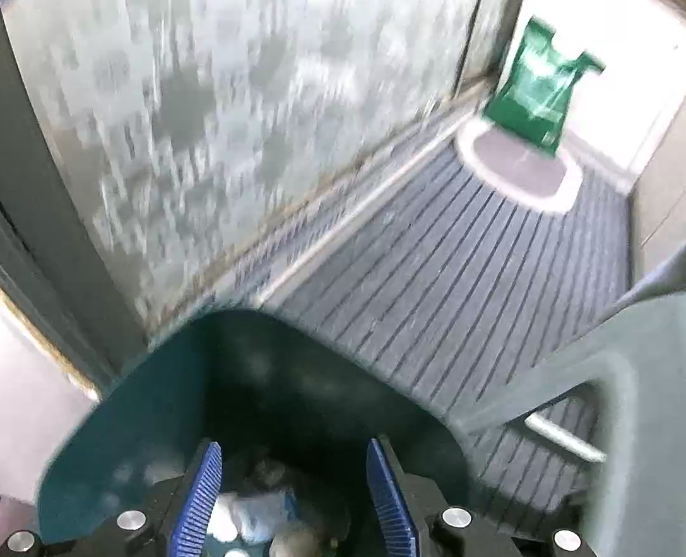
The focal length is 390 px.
How far away does point (456, 273) sit from the point where this was shot?
Answer:
roughly 0.695 m
How far is point (187, 192) from where the picture was taken?
Answer:
roughly 0.334 m
Going by depth from the camera, is point (496, 140) the nearer one relative to point (13, 111)? Answer yes or no.
Answer:
no
How far off is point (406, 338) from whoever took this picture?
Answer:
roughly 0.592 m
How far away from the viewer does point (159, 391) sit?
Answer:
roughly 0.242 m
